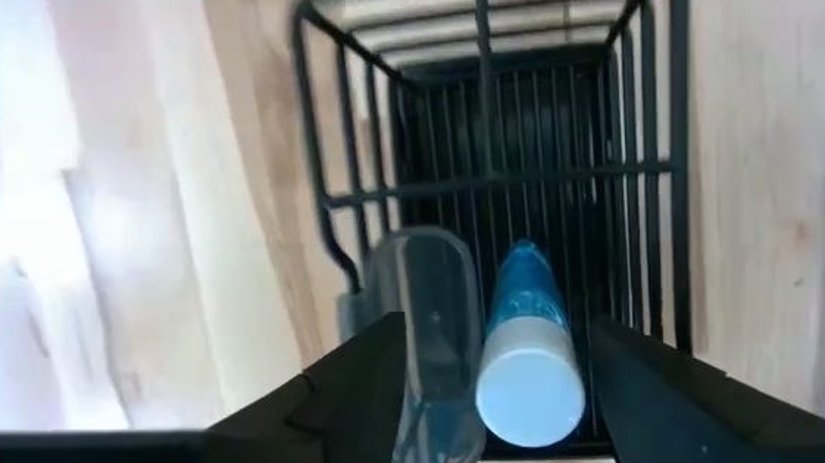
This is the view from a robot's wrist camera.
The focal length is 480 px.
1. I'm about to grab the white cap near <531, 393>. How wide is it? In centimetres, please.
~2.1 cm
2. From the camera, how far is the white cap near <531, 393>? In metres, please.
~0.098 m
